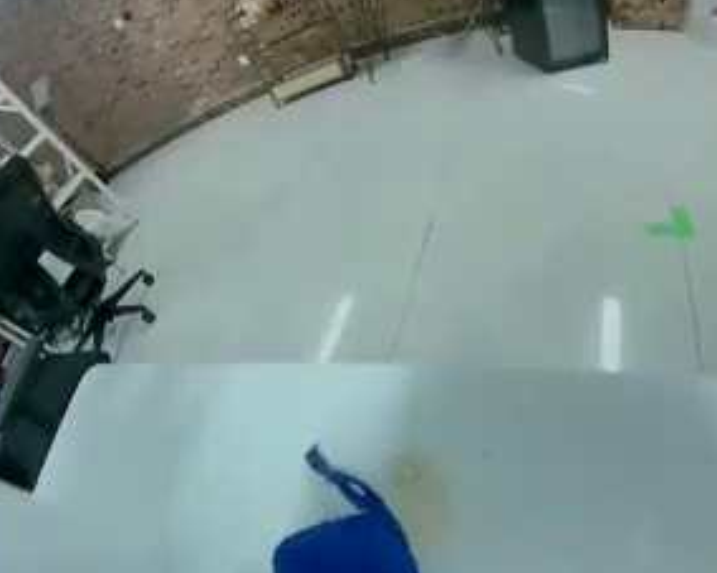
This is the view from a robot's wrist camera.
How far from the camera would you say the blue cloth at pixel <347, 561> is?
8.2 centimeters
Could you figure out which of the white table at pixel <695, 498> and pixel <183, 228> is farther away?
Pixel <183, 228>
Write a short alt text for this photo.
Blue item on a white surface indoors
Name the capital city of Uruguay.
Montevideo
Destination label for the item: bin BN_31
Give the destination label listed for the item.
The item should go to bin BN_31.
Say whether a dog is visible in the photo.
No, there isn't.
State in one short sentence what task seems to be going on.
A camera on a robot or gripper seems to be approaching a blue fabric-like item on a white surface, perhaps to pick it up.
